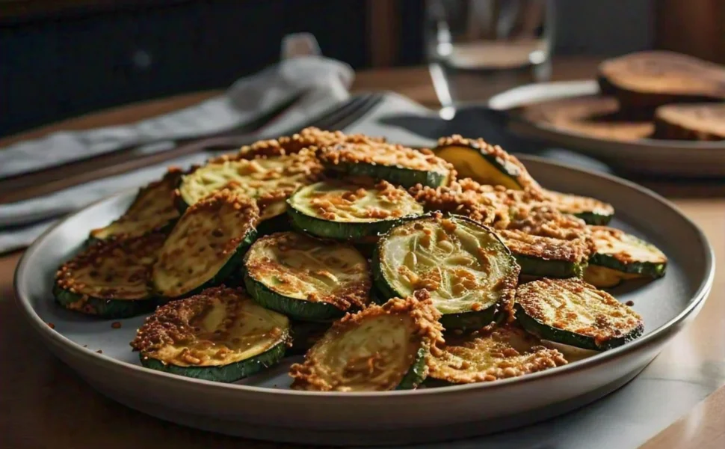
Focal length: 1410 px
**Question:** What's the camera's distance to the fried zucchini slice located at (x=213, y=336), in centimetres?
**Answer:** Estimated at 52.7 centimetres.

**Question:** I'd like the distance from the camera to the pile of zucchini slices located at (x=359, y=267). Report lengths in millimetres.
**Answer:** The camera is 551 millimetres from the pile of zucchini slices located at (x=359, y=267).

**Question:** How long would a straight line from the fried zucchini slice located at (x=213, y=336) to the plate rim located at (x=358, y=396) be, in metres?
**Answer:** I get 0.091 metres.

